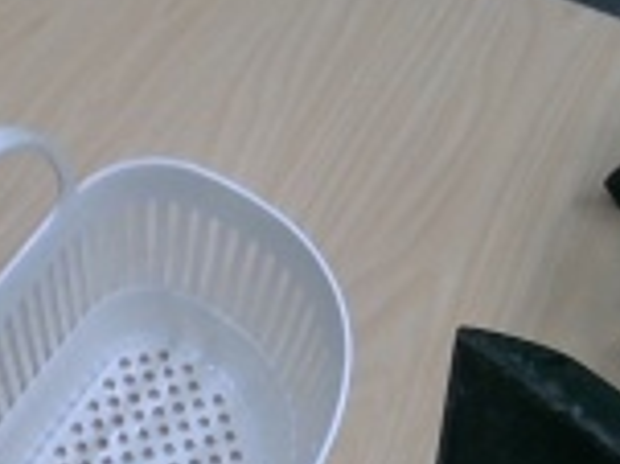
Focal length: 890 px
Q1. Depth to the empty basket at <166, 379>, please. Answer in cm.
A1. Looks like 36.5 cm.

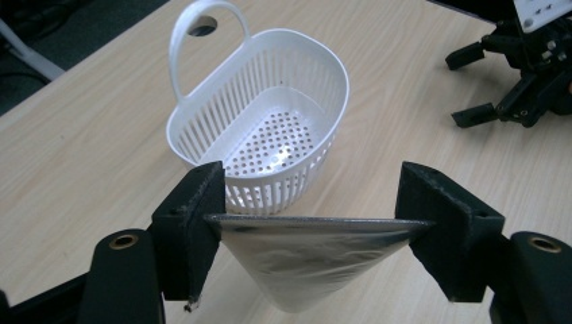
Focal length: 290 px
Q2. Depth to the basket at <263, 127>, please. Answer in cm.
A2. Looks like 33.9 cm.

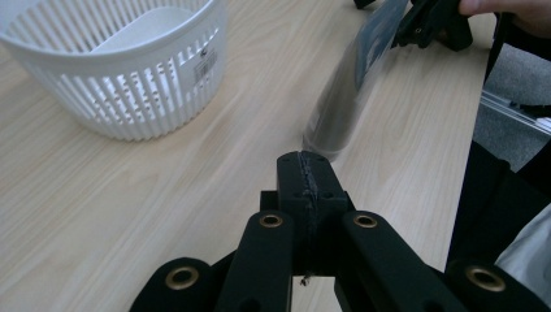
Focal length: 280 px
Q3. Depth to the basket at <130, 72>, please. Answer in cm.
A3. Looks like 17.0 cm.

